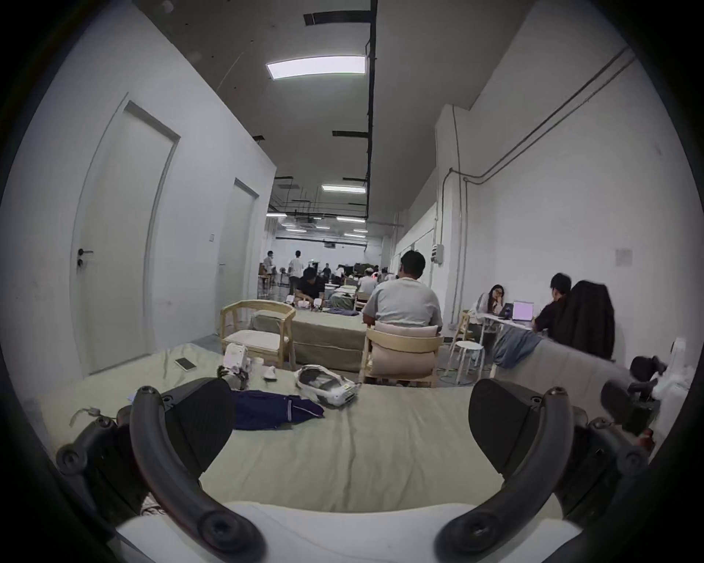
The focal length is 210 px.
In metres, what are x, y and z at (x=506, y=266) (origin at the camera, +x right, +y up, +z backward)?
(2.381, 0.248, -2.646)

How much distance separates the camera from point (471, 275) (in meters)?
3.440

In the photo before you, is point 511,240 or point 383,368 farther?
point 511,240

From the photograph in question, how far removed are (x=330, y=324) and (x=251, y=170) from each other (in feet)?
9.213

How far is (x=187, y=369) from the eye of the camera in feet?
2.612

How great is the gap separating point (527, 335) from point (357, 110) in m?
5.856

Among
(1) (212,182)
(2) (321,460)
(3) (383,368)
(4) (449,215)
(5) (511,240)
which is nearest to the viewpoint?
(2) (321,460)

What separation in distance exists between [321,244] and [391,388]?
22.817 feet

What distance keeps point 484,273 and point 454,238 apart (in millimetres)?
848

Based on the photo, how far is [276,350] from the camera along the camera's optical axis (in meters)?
1.400

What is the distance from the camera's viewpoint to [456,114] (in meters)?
3.432

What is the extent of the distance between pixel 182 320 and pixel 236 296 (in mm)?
1272

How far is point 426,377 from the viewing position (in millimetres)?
1276

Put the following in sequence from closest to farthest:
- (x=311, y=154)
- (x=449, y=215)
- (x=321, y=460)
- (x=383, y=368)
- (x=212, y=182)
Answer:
(x=321, y=460)
(x=383, y=368)
(x=212, y=182)
(x=449, y=215)
(x=311, y=154)

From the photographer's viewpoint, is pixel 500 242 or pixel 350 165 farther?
pixel 350 165

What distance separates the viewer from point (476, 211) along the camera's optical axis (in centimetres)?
342.6

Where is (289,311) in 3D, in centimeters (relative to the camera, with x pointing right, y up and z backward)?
(-55.2, -25.5, -177.1)

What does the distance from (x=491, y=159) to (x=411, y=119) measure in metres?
2.660

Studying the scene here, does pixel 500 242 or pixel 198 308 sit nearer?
pixel 198 308

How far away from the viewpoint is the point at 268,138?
5470 mm

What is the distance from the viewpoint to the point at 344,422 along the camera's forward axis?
687 millimetres

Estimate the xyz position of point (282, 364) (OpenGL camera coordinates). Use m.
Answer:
(-0.514, -0.603, -1.409)

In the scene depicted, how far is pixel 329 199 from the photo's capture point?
26.126ft
